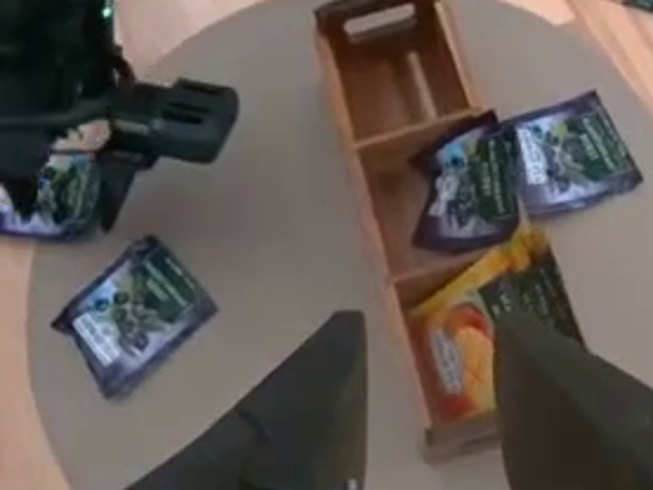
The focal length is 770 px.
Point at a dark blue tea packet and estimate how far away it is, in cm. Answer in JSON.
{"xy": [142, 307], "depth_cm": 42.9}
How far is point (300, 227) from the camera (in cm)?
44.0
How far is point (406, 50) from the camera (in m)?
0.454
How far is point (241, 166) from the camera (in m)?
0.462
